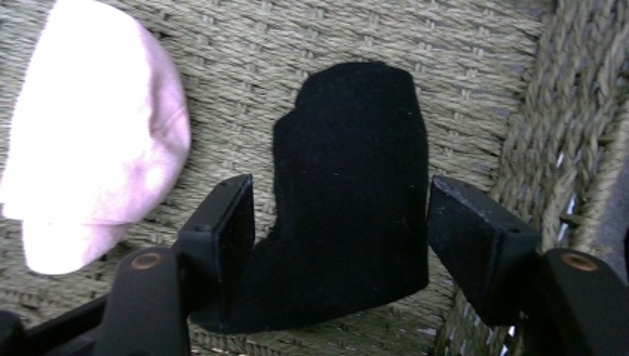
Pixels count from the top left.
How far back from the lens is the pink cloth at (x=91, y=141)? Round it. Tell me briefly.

The pink cloth at (x=91, y=141) is at a depth of 0.12 m.

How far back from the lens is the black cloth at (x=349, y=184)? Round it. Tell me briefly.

The black cloth at (x=349, y=184) is at a depth of 0.12 m.

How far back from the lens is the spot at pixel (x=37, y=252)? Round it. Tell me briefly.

The spot at pixel (x=37, y=252) is at a depth of 0.12 m.

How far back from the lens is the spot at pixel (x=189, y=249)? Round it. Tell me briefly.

The spot at pixel (x=189, y=249) is at a depth of 0.07 m.

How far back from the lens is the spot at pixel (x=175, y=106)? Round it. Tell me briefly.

The spot at pixel (x=175, y=106) is at a depth of 0.14 m.

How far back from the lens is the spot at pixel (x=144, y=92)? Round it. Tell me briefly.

The spot at pixel (x=144, y=92) is at a depth of 0.13 m.

